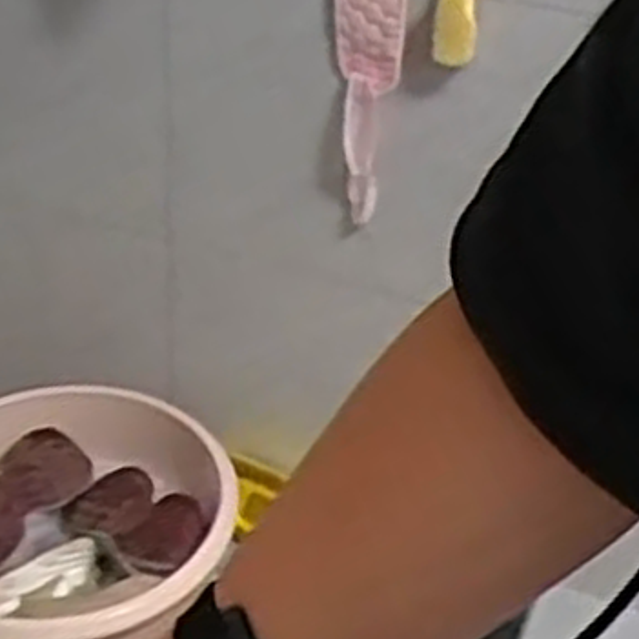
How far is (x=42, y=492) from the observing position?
1494 mm

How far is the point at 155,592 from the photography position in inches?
51.40

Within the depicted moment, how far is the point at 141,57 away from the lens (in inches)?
53.25

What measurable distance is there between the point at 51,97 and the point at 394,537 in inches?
47.86

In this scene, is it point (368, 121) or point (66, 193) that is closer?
point (368, 121)

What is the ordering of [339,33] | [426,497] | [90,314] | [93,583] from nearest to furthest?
[426,497]
[339,33]
[93,583]
[90,314]

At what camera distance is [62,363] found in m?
1.66

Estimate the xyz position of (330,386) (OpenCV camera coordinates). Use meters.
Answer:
(0.012, 0.072, 1.375)

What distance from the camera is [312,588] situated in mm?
417

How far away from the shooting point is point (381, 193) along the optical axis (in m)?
1.29

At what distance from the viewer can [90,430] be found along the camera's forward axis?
152.9cm

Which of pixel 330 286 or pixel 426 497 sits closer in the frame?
pixel 426 497

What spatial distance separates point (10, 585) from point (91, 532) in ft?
0.39

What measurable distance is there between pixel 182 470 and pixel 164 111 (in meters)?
0.43

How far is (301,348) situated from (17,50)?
1.555 ft

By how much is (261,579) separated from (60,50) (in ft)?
3.75

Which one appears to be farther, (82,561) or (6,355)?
(6,355)

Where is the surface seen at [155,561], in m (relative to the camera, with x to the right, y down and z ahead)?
(-0.175, 0.255, 1.360)

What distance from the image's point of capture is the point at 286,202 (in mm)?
1452

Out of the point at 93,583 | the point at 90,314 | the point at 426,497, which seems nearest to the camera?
the point at 426,497

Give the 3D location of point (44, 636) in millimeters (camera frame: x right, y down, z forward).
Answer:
(-277, 316, 1290)

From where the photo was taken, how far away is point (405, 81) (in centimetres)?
122.4

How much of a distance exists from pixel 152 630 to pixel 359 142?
0.55 meters
